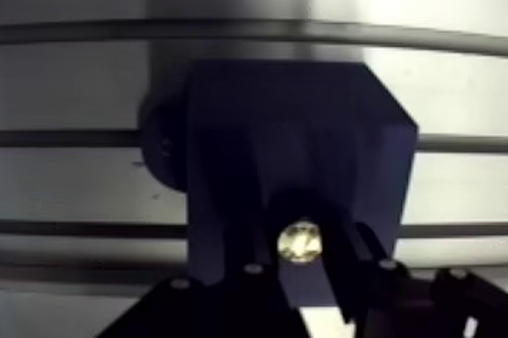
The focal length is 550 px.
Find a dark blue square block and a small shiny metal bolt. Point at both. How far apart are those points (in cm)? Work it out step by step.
Dark blue square block: at (283, 117), depth ≈ 17.1 cm
Small shiny metal bolt: at (297, 241), depth ≈ 17.5 cm
Offset across the image ≈ 4.0 cm
Depth offset = 17.5 − 17.1 = 0.4 cm
Distance = √(offset across the image² + depth offset²) = √(4.0² + 0.4²) = 4.0 cm
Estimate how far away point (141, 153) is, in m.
0.24
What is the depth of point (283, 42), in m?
0.22
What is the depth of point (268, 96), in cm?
18.6
